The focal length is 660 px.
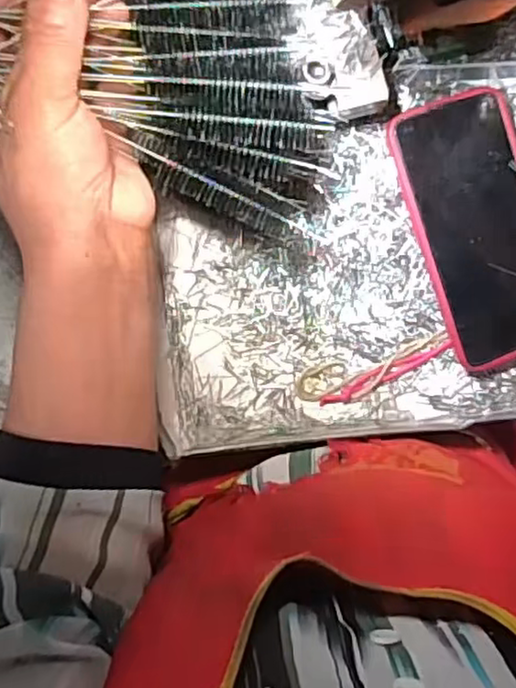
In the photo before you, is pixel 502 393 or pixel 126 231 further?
pixel 502 393

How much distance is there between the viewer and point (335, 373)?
0.41m

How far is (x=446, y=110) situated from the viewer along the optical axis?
0.37 metres

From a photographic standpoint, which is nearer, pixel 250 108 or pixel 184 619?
pixel 184 619

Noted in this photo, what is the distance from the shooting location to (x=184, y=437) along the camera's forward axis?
0.41 m

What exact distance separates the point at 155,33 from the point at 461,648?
11.80 inches

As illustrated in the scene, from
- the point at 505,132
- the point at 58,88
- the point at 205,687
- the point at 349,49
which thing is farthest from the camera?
the point at 505,132

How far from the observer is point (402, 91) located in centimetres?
37.8

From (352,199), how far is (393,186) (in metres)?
0.03

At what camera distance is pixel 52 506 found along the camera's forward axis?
0.31 m

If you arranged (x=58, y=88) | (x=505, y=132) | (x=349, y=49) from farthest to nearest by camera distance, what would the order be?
1. (x=505, y=132)
2. (x=349, y=49)
3. (x=58, y=88)

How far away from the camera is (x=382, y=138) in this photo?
1.257ft

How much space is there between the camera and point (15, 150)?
11.11 inches

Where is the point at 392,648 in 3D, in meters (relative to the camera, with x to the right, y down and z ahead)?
(0.055, 0.122, 0.262)

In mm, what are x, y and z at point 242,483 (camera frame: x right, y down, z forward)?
(-7, 82, 396)

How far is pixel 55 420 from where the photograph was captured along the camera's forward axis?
0.30m

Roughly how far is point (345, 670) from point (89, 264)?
0.19 metres

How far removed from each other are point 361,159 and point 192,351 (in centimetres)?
15.3

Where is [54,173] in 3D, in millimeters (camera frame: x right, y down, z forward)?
(-79, -68, 280)

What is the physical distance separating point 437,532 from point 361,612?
51 millimetres

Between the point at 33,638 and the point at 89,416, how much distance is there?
0.10 m

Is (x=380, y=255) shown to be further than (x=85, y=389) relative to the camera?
Yes

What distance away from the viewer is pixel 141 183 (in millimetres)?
311
